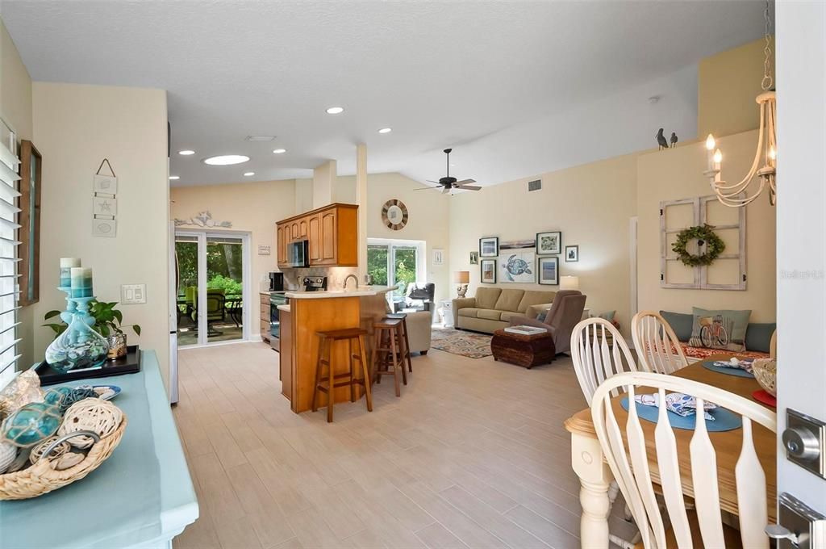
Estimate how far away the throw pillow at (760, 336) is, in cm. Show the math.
Endpoints: (761, 322), (761, 352)
Actual span ≈ 25.5 cm
Apparent span = 352 - 322 = 30 px
Focal length ≈ 420 px
Depth = focal length × actual span / apparent span = 420 × 25.5 / 30 = 357.0 cm
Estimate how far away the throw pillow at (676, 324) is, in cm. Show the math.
Endpoints: (659, 314), (692, 314)
Actual span ≈ 30.2 cm
Apparent span = 692 - 659 = 33 px
Depth = focal length × actual span / apparent span = 420 × 30.2 / 33 = 384.4 cm
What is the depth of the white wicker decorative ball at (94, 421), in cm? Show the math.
Endpoints: (62, 422), (121, 422)
Actual span ≈ 12.9 cm
Apparent span = 121 - 62 = 59 px
Depth = focal length × actual span / apparent span = 420 × 12.9 / 59 = 91.8 cm
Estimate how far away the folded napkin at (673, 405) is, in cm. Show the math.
Endpoints: (635, 395), (714, 413)
Actual span ≈ 28.6 cm
Apparent span = √((714 - 635)² + (413 - 395)²) = 81 px
Depth = focal length × actual span / apparent span = 420 × 28.6 / 81 = 148.3 cm
